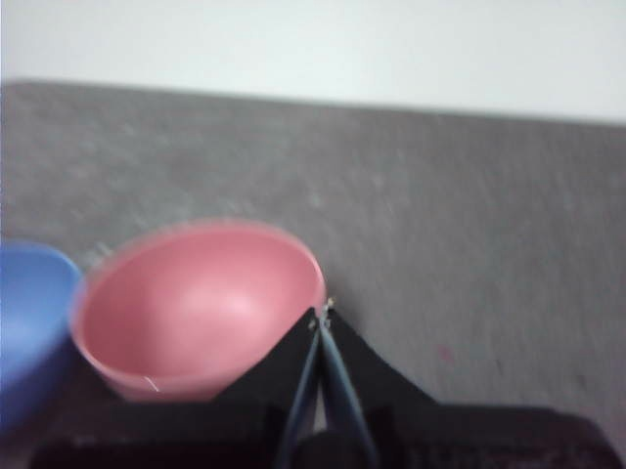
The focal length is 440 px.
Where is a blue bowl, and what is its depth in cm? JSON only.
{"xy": [40, 280], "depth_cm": 32.8}
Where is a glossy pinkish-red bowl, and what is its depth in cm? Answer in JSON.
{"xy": [194, 302], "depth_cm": 34.8}
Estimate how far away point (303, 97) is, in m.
0.796
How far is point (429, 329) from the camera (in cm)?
34.7
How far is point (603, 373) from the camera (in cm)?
31.2
